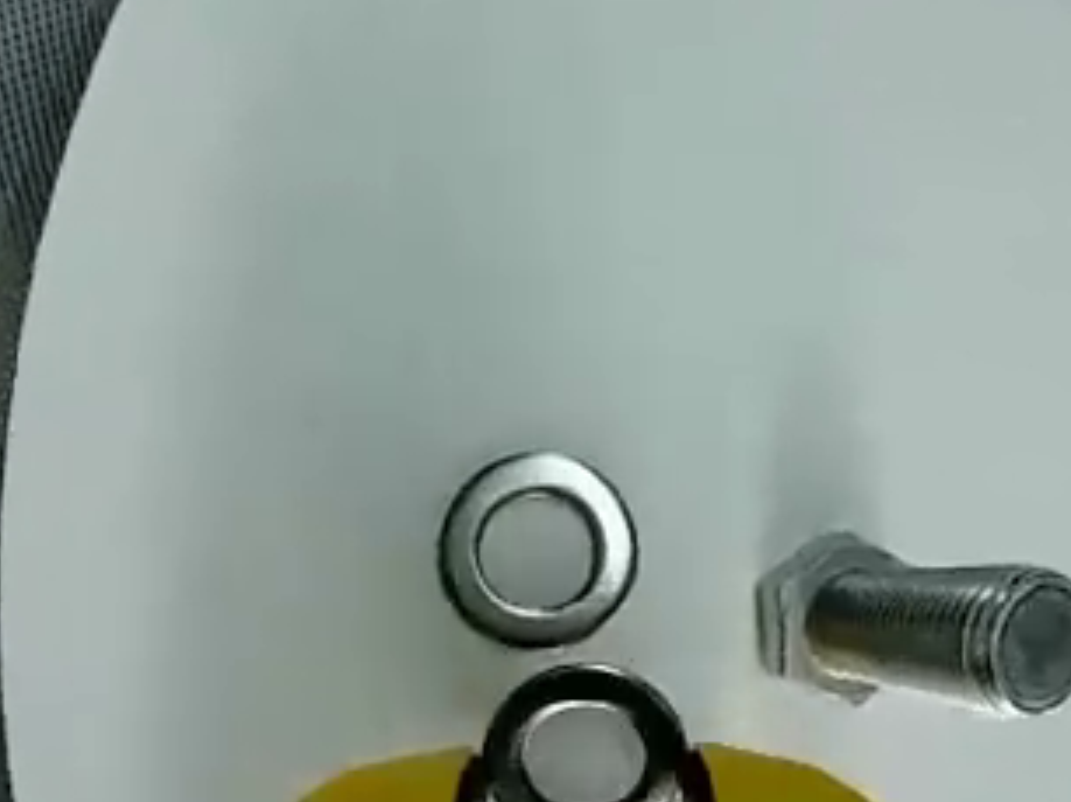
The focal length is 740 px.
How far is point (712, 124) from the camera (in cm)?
15.8
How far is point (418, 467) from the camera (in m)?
0.140
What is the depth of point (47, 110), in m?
0.163
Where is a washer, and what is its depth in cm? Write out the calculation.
Location: (544, 471)
Opposite edges: (439, 549), (635, 549)
Span in pixels = 635 − 439 = 196 px
Physical span ≈ 3.7 cm
Depth = focal length × physical span ÷ span in pixels = 740 × 3.7 ÷ 196 = 14.0 cm
